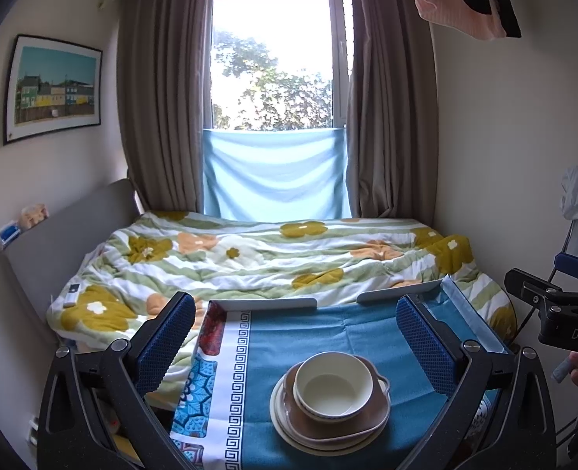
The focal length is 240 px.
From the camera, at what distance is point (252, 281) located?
1.039 meters

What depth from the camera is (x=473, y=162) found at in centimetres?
104.0

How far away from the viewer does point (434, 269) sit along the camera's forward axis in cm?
98.0

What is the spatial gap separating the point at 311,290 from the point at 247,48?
5.512 feet

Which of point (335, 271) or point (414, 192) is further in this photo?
point (414, 192)

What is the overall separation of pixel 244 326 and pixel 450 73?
172.9 centimetres

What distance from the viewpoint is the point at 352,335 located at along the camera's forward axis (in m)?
0.515

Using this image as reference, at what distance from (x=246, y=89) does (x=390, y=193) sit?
125.9cm

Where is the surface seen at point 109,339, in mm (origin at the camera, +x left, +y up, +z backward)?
(564, -333, -544)

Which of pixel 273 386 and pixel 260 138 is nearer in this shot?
pixel 273 386

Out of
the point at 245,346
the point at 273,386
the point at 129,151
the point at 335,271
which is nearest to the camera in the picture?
the point at 273,386

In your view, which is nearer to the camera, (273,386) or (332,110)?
(273,386)

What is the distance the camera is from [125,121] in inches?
49.11

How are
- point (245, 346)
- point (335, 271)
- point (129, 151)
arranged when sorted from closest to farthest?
point (245, 346)
point (335, 271)
point (129, 151)

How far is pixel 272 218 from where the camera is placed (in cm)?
174.0

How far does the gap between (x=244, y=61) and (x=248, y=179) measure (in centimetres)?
89.4

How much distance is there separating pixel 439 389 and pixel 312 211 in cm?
172.8

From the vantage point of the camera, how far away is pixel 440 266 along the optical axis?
978 millimetres

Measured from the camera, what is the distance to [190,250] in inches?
47.95

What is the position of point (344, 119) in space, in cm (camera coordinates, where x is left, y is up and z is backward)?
(-39.4, 83.0, -155.4)

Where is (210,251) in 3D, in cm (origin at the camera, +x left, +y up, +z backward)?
(41.4, -8.6, -121.6)

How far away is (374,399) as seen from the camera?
25.4cm

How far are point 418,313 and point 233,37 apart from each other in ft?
6.511
